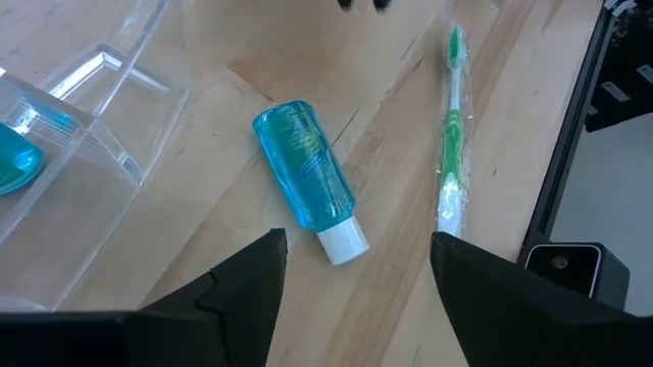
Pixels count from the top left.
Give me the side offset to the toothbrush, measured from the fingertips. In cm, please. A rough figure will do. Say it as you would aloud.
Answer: seven centimetres right
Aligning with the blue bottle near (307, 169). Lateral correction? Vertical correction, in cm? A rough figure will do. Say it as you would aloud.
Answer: two centimetres left; one centimetre up
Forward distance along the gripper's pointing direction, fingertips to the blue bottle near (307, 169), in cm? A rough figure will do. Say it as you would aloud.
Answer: seven centimetres
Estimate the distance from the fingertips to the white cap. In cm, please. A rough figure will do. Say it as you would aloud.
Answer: six centimetres
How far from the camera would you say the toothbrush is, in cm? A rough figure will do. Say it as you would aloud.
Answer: twenty-one centimetres
